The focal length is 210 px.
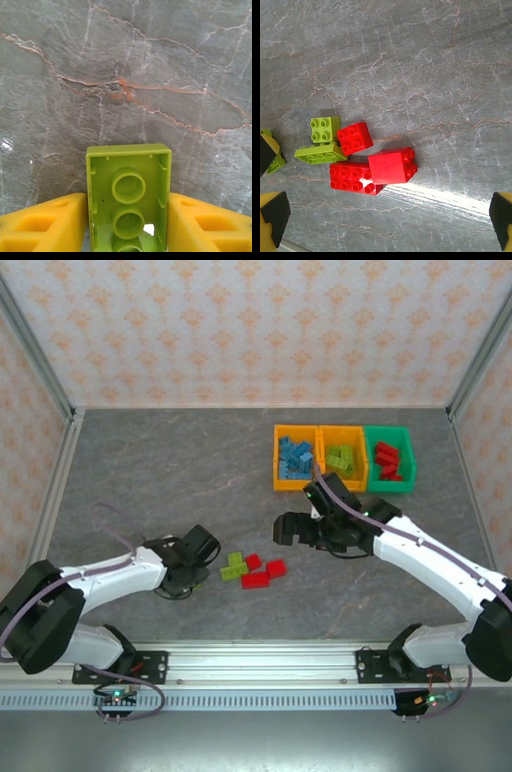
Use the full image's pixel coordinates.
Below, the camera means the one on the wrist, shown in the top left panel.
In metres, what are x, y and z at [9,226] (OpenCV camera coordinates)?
(-0.036, 0.031, 0.062)

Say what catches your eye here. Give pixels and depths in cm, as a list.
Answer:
- veined grey desk (166, 63): 8.6 cm

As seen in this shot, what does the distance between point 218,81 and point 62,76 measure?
0.066 meters

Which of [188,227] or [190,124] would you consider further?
[190,124]

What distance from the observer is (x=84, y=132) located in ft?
0.282

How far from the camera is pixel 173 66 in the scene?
0.086m

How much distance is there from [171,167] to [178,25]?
61 mm

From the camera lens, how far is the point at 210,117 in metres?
0.093

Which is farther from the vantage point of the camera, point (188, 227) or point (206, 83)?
point (206, 83)

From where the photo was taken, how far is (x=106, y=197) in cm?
8.5

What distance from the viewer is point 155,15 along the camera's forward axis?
82 mm

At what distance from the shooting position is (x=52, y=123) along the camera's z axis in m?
0.083

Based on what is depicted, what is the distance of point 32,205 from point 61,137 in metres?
0.033

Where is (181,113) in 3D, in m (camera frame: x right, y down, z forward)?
(0.024, -0.006, 0.091)

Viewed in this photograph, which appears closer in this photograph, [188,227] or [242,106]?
[188,227]

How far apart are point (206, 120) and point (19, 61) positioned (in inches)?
3.20

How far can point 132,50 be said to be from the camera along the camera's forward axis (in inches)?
3.26

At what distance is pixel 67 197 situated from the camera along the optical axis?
0.084 m
